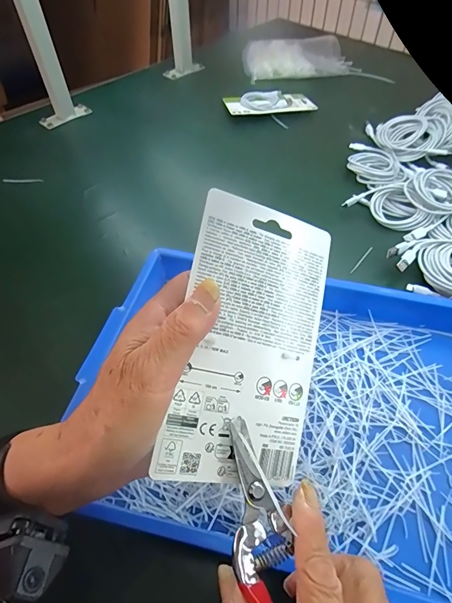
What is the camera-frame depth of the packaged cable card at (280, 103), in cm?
74.5
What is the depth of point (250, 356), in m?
0.236
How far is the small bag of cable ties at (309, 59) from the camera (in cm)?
80.4
